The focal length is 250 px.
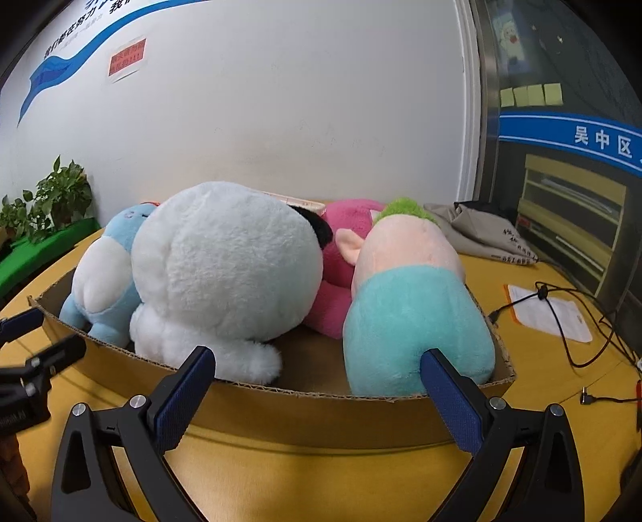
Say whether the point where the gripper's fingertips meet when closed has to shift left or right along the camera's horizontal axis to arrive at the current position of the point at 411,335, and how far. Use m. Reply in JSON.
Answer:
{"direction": "right", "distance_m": 0.047}

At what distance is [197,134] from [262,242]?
0.84m

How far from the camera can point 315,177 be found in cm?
78.4

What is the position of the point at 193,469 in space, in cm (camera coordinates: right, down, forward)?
(-9.1, 14.0, 12.1)

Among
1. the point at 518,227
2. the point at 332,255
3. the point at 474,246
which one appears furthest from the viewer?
the point at 518,227

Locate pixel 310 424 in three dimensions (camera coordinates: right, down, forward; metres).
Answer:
(-0.004, 0.088, 0.129)

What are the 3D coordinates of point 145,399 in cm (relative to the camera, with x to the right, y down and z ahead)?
(-5.9, 4.2, 6.1)

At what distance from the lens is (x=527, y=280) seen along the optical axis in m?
0.37

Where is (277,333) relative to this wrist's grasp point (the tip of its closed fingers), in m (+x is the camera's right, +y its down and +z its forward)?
(-0.029, 0.003, 0.040)

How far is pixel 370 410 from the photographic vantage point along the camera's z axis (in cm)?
11.8

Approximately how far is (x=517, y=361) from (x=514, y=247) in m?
0.37

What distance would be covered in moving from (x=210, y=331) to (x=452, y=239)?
0.50 metres

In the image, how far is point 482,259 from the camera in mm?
446

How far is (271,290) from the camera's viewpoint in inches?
5.83

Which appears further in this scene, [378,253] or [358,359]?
[378,253]

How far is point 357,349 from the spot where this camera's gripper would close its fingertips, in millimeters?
24

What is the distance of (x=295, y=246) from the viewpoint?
0.16 metres

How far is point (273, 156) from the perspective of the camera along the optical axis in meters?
0.75

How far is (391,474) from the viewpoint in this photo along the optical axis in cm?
12.7

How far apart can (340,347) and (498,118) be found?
97.3 cm

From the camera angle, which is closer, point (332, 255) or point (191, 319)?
point (191, 319)

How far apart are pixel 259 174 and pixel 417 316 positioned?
79.7 centimetres

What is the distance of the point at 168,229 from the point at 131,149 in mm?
1007

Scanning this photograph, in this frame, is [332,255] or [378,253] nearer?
[378,253]

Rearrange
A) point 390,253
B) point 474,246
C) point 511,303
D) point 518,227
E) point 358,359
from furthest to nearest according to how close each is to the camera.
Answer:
point 518,227, point 474,246, point 511,303, point 390,253, point 358,359

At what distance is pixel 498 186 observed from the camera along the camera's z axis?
0.68m

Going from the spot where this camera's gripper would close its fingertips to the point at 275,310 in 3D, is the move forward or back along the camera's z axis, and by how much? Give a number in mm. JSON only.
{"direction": "forward", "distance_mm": 25}
